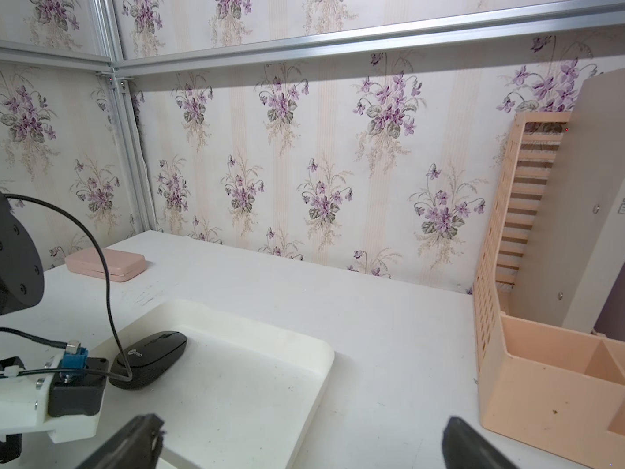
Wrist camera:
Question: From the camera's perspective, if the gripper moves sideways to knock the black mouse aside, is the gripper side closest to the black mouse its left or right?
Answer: left

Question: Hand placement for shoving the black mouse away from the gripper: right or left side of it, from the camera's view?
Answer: right

